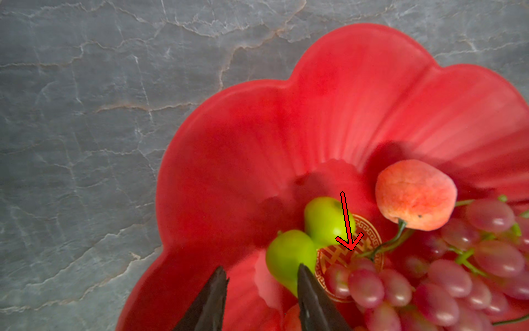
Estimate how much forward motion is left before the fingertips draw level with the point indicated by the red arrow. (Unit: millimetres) 36 mm
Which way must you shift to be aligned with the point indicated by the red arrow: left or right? right
